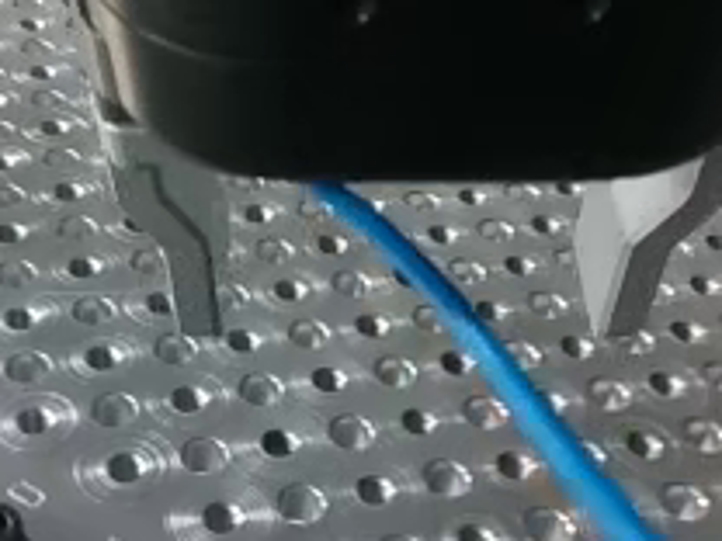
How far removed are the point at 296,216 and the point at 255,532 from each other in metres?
0.092

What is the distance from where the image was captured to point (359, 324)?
22.6 centimetres

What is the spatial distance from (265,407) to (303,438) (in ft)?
0.034

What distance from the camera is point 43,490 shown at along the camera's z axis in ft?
0.588

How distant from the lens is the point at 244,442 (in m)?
0.195

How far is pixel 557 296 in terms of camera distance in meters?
0.243

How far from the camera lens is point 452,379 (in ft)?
0.707

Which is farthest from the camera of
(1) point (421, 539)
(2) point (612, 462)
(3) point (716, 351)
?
(3) point (716, 351)

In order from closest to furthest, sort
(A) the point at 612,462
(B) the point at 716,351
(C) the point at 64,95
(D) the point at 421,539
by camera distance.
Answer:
(D) the point at 421,539
(A) the point at 612,462
(B) the point at 716,351
(C) the point at 64,95

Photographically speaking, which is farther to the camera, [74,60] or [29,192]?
[74,60]

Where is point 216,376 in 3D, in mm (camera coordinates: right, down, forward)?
(-28, 21, 206)

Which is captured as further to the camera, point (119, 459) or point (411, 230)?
point (411, 230)

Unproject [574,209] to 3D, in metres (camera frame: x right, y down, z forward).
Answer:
(0.055, -0.016, 0.271)

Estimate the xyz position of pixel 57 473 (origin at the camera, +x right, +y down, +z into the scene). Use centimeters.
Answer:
(-5.3, 3.5, 18.2)

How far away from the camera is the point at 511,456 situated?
203mm

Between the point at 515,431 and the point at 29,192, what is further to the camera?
the point at 29,192

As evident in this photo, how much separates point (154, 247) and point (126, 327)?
1.06 inches

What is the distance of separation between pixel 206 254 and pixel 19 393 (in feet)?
0.195

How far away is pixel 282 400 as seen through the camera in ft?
0.669

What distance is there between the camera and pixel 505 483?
19.6 centimetres

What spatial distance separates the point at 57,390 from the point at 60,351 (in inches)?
0.42

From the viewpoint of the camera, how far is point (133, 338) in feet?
0.693

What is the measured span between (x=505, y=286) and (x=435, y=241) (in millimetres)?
21
